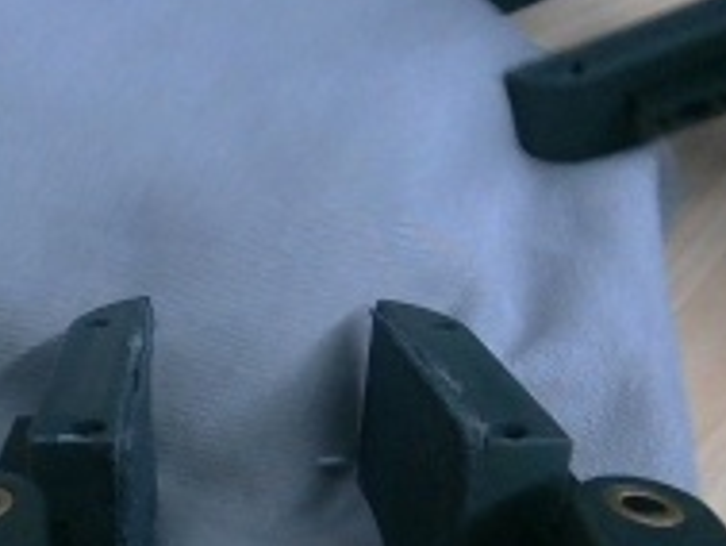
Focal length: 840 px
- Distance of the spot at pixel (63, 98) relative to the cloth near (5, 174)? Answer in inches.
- 0.9 inches.
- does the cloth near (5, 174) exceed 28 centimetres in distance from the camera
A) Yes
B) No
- B)
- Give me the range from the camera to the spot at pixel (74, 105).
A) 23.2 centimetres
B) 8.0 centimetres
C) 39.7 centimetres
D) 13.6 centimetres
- D)
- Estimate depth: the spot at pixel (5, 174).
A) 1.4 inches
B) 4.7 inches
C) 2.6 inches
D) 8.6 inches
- B)
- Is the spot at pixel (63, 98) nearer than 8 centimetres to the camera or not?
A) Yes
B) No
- B)
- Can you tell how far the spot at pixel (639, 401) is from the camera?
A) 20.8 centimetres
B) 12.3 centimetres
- B)
